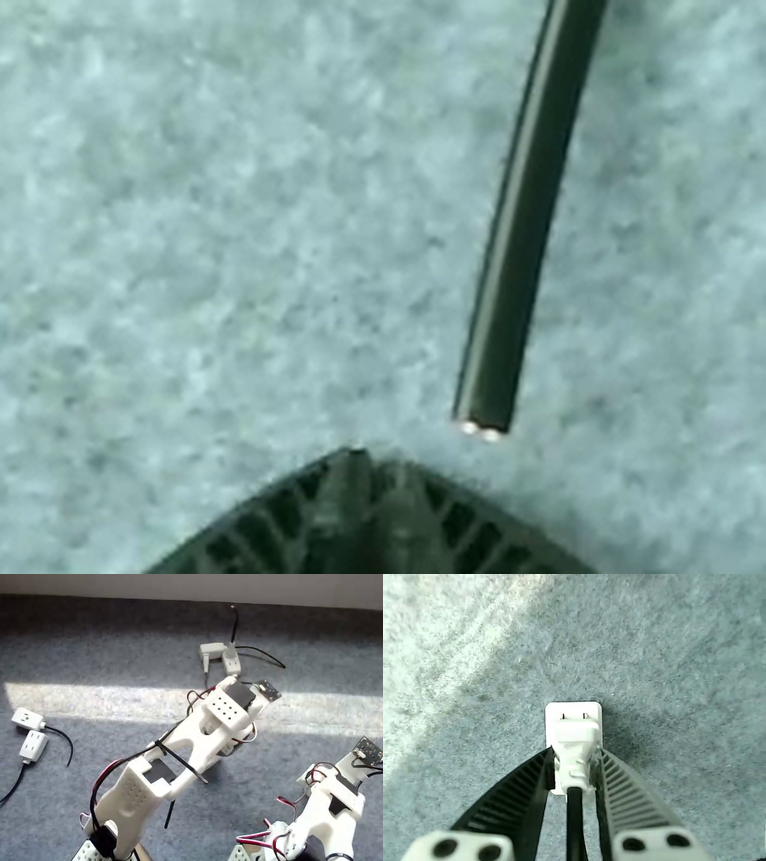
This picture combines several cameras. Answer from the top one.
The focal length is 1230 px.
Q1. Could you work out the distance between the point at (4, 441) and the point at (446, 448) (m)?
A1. Best guess: 0.045 meters.

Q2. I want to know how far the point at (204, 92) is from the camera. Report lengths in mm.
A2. 123 millimeters or so.

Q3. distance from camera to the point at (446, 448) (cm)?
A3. Approximately 12.5 centimeters.

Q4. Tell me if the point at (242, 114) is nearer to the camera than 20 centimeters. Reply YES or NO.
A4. YES

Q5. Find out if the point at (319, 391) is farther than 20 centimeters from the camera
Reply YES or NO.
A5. NO

